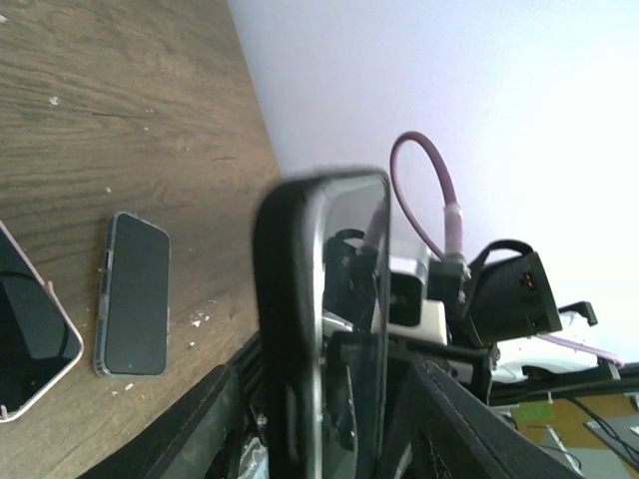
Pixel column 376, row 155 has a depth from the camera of 778 millimeters.
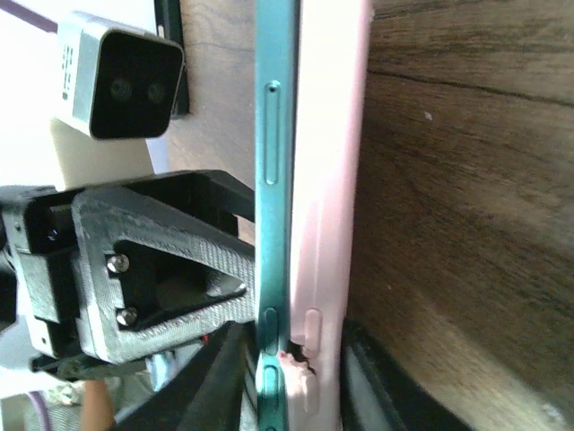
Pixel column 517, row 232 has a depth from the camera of 80 millimeters.
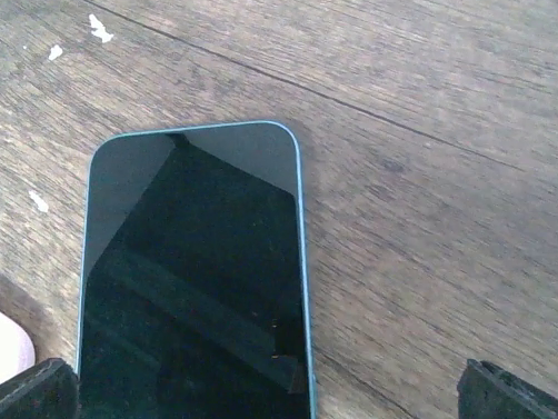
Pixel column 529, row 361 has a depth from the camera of 122 millimeters.
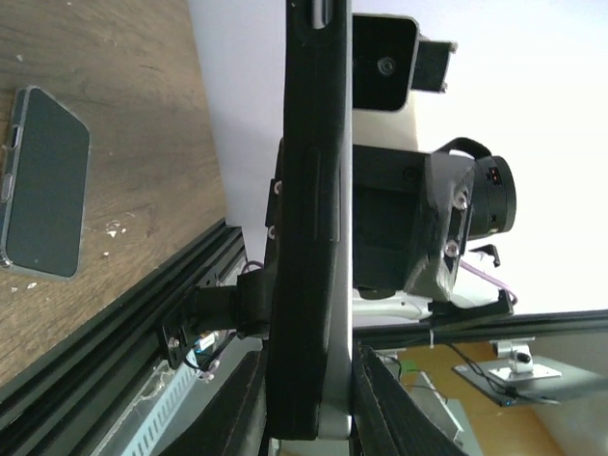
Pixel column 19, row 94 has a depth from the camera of 292 millimeters.
